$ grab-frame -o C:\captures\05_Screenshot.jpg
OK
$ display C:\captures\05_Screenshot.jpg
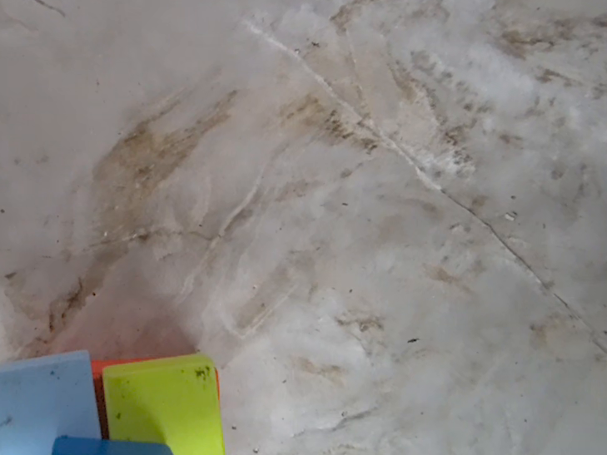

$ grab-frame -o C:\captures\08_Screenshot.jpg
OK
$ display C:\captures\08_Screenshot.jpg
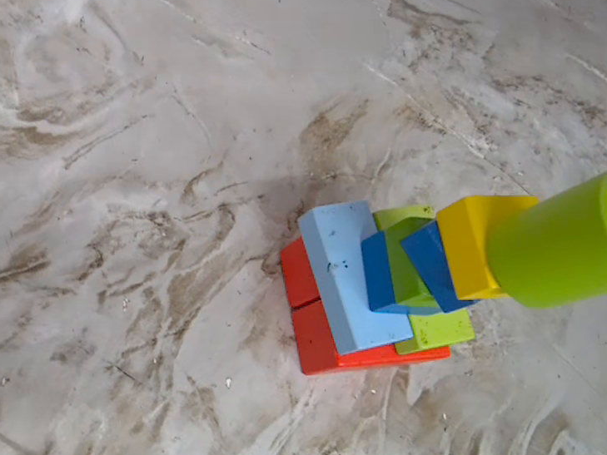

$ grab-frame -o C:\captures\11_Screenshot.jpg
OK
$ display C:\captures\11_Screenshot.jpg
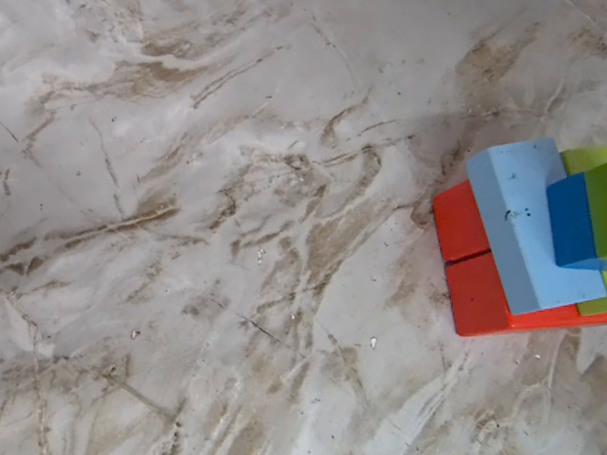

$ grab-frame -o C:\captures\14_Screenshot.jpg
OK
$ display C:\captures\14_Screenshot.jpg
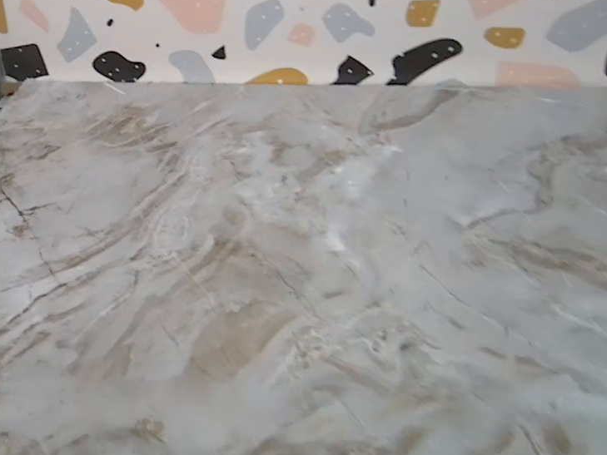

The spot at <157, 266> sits two hundred ninety-four millimetres from the camera.
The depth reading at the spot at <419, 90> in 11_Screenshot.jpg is three hundred eleven millimetres.
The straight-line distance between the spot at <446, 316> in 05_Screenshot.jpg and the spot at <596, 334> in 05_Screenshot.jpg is fifty-three millimetres.
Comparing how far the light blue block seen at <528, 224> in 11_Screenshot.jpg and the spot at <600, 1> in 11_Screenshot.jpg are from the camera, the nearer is the light blue block seen at <528, 224> in 11_Screenshot.jpg.
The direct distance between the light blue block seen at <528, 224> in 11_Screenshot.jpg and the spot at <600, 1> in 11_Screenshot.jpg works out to one hundred seventy-two millimetres.
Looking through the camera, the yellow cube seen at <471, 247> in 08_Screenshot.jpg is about two hundred eighteen millimetres away.
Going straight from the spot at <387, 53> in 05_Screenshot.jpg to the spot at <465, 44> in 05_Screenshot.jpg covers twenty-eight millimetres.
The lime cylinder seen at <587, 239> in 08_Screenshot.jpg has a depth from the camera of one hundred eighty-eight millimetres.
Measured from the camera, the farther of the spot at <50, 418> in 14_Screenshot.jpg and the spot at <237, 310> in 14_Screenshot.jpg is the spot at <237, 310> in 14_Screenshot.jpg.
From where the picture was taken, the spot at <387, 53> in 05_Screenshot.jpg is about two hundred twenty-three millimetres away.
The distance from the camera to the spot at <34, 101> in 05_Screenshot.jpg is one hundred seventy-seven millimetres.
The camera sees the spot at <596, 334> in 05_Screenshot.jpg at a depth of two hundred forty-two millimetres.
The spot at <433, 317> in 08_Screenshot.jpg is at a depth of two hundred seventy-seven millimetres.
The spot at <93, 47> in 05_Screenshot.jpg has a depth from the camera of one hundred eighty-six millimetres.
